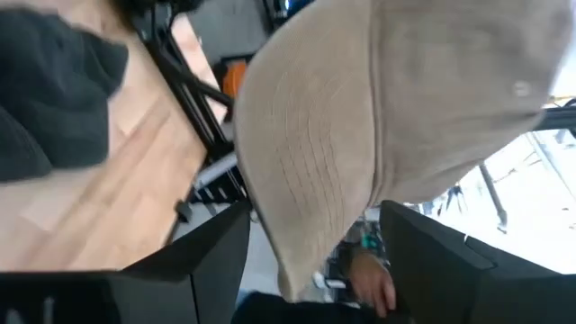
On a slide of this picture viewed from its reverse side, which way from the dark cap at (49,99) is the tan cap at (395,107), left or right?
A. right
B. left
B
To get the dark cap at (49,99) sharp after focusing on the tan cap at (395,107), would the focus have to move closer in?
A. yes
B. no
B
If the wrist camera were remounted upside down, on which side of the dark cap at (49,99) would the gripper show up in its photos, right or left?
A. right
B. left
B
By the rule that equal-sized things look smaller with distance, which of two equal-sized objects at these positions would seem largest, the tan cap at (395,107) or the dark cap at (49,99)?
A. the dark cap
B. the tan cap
B
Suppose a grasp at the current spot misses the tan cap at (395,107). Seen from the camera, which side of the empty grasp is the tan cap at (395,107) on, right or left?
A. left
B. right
B
